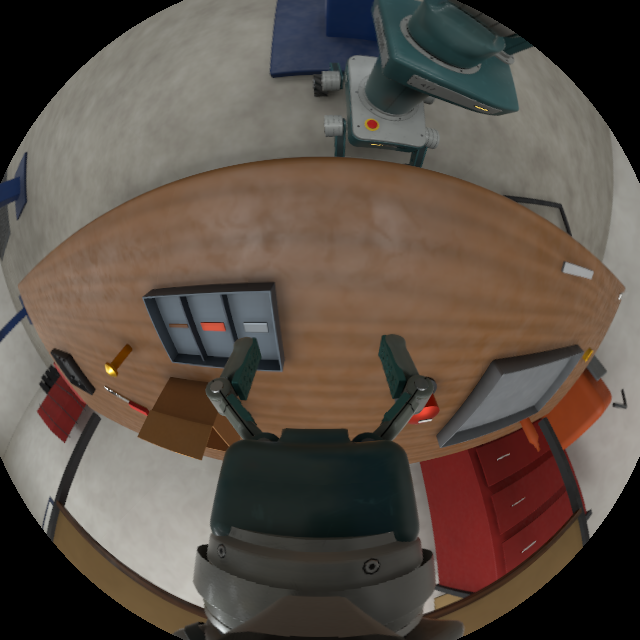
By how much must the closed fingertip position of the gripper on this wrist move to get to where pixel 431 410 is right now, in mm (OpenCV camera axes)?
(208, 153, 207)

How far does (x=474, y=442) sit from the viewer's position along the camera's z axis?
2.195 feet

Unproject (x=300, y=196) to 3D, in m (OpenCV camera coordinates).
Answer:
(-0.022, -0.138, 0.205)

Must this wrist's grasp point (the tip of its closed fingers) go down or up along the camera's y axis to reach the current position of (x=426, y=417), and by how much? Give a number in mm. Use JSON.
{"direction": "down", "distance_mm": 170}

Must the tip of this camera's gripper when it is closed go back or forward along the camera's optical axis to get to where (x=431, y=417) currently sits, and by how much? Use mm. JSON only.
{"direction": "forward", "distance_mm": 218}

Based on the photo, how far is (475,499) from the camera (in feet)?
3.465

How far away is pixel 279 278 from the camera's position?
26.2 cm

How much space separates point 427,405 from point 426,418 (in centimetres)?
3.4

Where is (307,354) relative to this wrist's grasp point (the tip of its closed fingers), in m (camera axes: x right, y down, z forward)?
(-0.020, 0.041, 0.215)

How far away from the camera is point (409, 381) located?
0.084m

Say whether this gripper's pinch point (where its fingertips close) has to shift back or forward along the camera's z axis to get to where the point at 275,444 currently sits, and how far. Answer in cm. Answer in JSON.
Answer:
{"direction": "back", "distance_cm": 6.5}

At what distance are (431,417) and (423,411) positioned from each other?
36 mm

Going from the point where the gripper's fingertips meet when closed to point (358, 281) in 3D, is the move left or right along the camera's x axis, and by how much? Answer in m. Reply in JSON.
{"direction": "right", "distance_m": 0.050}

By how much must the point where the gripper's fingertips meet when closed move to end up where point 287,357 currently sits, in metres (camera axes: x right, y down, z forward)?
(-0.053, 0.047, 0.220)

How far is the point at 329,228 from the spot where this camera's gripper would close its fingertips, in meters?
0.161

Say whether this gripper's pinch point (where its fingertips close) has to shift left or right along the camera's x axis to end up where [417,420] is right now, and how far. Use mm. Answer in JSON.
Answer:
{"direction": "right", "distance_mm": 187}

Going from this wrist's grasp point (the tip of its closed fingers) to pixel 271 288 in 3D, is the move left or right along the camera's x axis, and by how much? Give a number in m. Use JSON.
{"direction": "left", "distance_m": 0.058}

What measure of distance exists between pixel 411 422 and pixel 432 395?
2.63 inches

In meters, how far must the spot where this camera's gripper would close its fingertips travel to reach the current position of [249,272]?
0.182

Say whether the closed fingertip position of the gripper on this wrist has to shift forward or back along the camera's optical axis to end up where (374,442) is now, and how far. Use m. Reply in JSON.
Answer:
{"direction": "back", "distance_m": 0.066}
